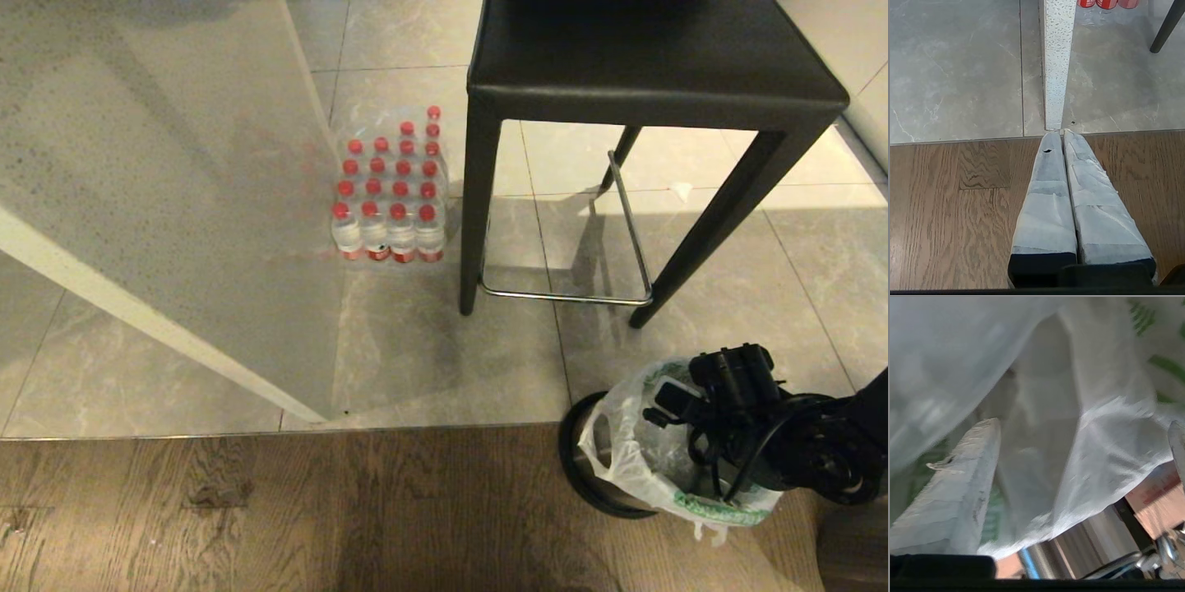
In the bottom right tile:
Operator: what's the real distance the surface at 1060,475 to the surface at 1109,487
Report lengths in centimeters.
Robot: 2.8 cm.
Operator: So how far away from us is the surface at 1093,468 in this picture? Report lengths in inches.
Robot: 5.4 in.
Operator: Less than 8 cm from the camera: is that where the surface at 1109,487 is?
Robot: No.
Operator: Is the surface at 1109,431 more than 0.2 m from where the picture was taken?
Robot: No.
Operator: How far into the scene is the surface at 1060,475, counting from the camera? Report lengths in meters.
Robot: 0.138 m.
